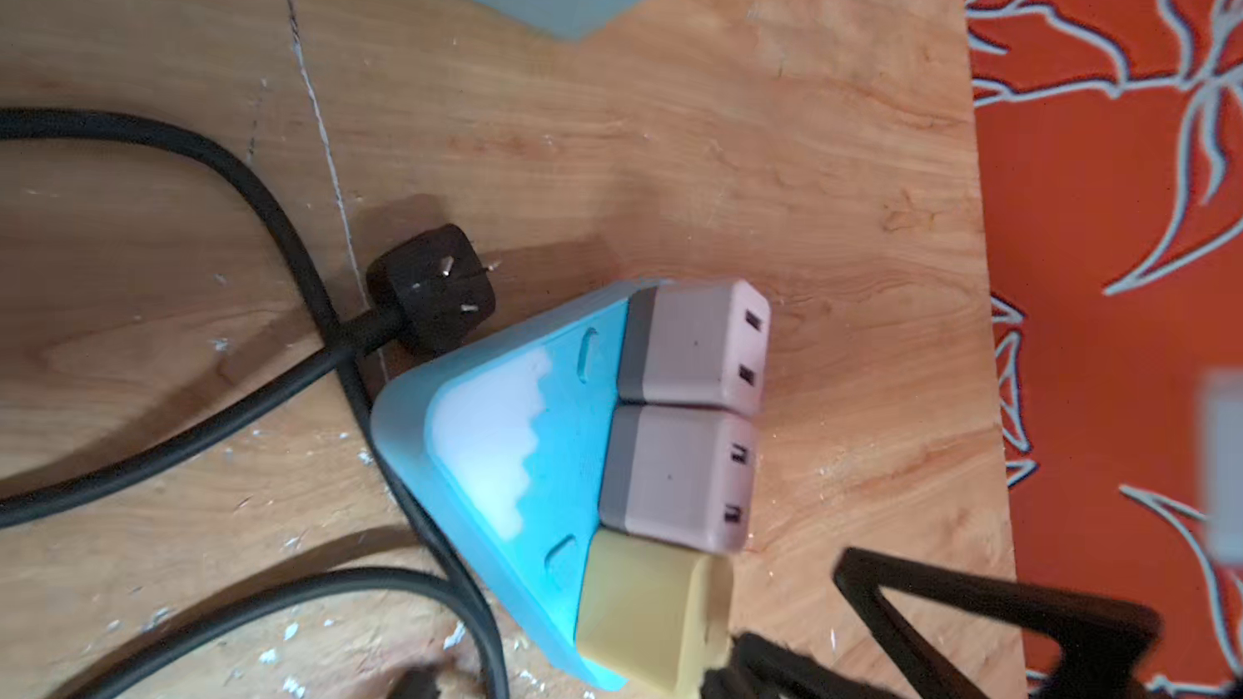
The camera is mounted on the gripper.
**If I stand where the camera is, which way do I move my hand to go from the plug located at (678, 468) to the blue socket block located at (489, 426), left or right? Return JSON.**
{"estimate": "left"}

**If a robot told to pick up whichever of the blue socket block located at (489, 426) or the plug is on the left grabbed the wrong one, which did it grab? Return JSON.**
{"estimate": "the plug"}

